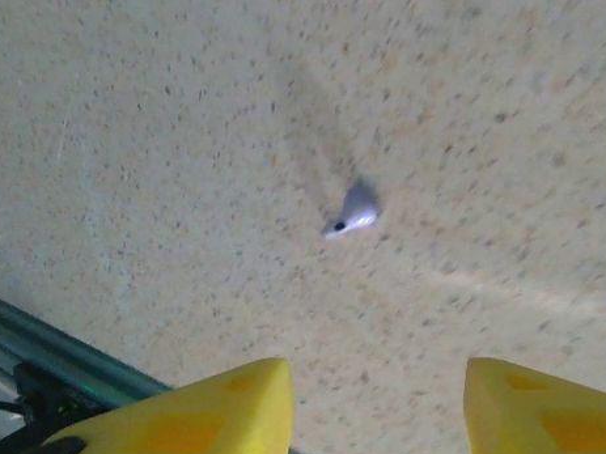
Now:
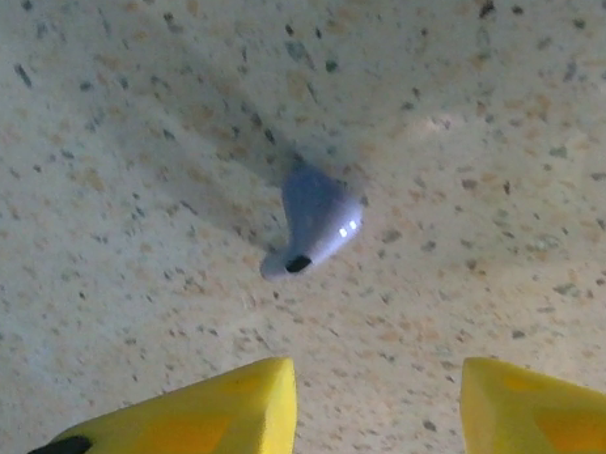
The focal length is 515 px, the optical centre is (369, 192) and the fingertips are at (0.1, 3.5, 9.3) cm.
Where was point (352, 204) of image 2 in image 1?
[374, 211]
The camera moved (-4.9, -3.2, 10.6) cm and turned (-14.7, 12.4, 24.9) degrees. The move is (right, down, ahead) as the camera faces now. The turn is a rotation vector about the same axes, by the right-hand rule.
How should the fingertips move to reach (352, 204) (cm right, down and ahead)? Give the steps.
Match in image 1: (374, 211)
Lens distortion: small
With the camera's turn undone = (374, 211) rotated by (14.7, -12.4, -24.9) degrees = (241, 101)
Parallax in x = 241 - 352 = -111 px
Pixels from centre = 241 - 369 = -128 px
Depth = (focal length × move right - pixels from centre × move ahead) / parallax = (515 × (-4.9) - (-128) × 10.6) / (-111) = (-2523.5 - (-1356.8)) / (-111) = -1166.7 / (-111) = 10.5 cm
Right of the camera = (x - centre x) × depth / focal length = (352 - 369) × 10.5 / 515 = -0.3 cm
Down from the camera = (y - centre y) × depth / focal length = (204 - 192) × 10.5 / 515 = 0.2 cm
Offset = (right, down, depth) - fingertips = (-0.3, 0.2, 10.5) - (0.1, 3.5, 9.3) = (-0.4, -3.3, 1.2) cm
Between the fingers? no
